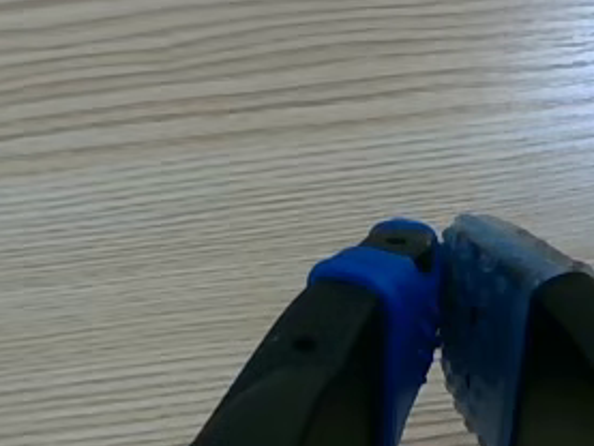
So how far away from us is the spot at 56,99 in this picture?
=> 20.7 centimeters.
What's the camera's distance to the spot at 402,151?
=> 19.5 centimeters.
From the camera, how far is the spot at 5,138?
=> 20.6 centimeters.
